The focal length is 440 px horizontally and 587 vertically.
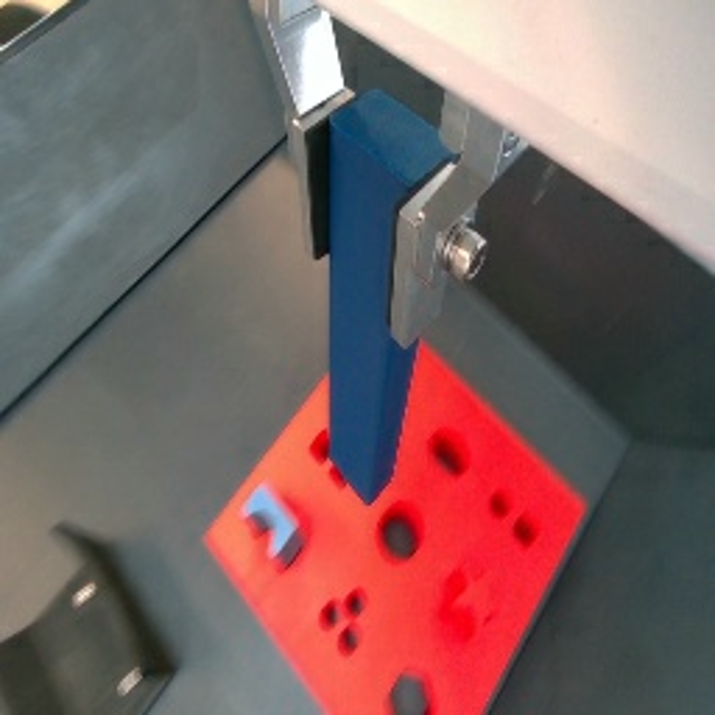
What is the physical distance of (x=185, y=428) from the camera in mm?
458

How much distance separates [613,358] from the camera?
412 mm

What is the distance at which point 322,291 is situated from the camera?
50.8 cm

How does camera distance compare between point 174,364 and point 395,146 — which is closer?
point 395,146

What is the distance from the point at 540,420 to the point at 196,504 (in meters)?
0.353

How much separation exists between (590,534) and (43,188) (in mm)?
616

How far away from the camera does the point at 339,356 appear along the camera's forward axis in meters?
0.180

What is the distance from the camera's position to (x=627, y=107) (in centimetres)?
5.9

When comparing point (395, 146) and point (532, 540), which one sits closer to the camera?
point (395, 146)

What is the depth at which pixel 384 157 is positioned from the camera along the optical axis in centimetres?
12.0

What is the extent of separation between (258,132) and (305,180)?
1.579 ft

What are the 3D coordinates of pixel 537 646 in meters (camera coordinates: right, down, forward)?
(0.162, 0.187, 0.371)

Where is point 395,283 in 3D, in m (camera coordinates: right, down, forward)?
(0.013, -0.016, 0.126)

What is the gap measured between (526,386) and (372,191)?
0.383 metres

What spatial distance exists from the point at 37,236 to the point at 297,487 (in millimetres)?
356

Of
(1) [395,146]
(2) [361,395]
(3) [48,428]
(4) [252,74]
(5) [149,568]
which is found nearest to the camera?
(1) [395,146]

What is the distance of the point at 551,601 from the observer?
387 millimetres

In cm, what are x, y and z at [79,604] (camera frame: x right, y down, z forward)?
(-24.7, 17.0, 39.6)

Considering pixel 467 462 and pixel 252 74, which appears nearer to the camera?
pixel 467 462

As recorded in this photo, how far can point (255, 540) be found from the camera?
36.8cm

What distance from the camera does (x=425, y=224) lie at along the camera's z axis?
10.7 centimetres

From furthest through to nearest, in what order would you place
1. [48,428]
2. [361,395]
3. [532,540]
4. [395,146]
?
[48,428] > [532,540] > [361,395] > [395,146]

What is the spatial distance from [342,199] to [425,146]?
2.9 cm
